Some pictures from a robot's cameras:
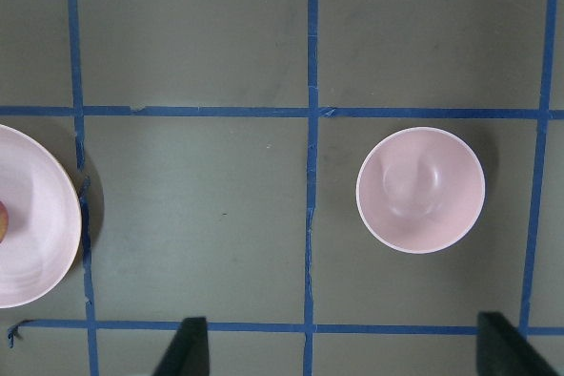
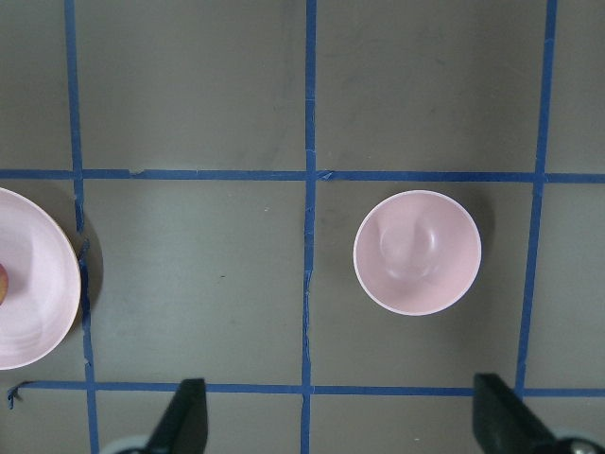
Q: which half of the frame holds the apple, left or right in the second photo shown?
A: left
